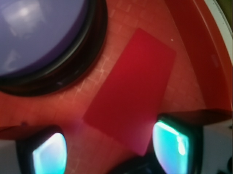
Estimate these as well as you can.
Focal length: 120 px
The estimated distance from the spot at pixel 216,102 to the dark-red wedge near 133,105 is 5.6 centimetres.
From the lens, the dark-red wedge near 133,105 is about 7.4 centimetres away.
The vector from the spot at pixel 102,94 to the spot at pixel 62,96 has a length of 2.5 centimetres.
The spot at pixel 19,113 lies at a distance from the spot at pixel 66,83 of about 3.9 centimetres.
